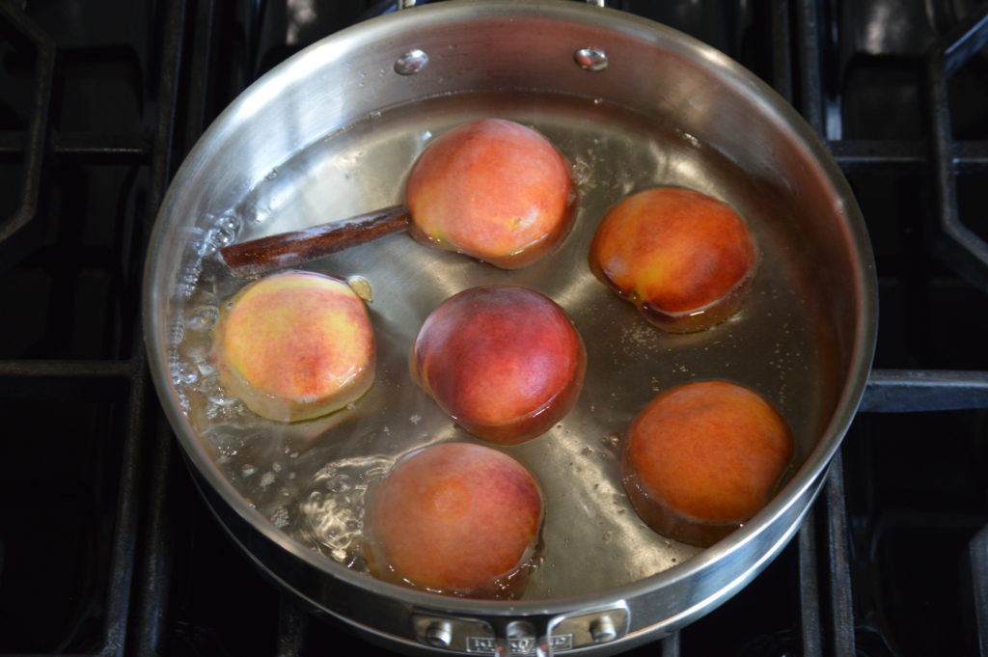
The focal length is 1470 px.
A gripper closing on the red-blushed peach located at (454,522) needs an opening of about 0.06 metres.
The object referred to as the cinnamon stick located at (313,241) is roughly 0.08 metres long.
Comparing the cinnamon stick located at (313,241) with the red-blushed peach located at (454,522), the object at greater depth is the cinnamon stick.
